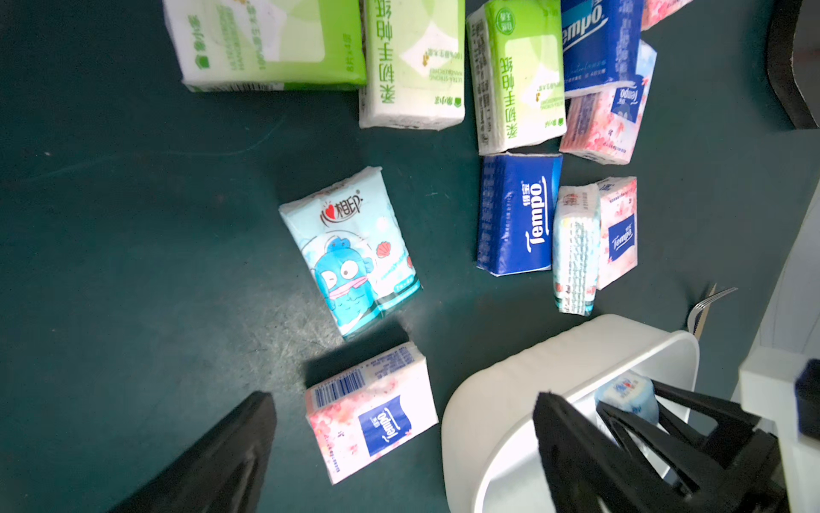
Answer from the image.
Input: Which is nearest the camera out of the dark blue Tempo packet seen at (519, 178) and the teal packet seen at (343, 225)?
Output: Looks like the teal packet.
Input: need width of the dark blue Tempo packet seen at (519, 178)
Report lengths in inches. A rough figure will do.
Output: About 2 in.
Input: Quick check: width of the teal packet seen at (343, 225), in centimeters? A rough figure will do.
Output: About 5 cm, judging by the image.
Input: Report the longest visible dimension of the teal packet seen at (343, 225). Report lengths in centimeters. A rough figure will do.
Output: About 7 cm.
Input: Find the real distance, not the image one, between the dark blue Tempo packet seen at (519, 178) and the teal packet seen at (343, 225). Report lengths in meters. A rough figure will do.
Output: Around 0.11 m.
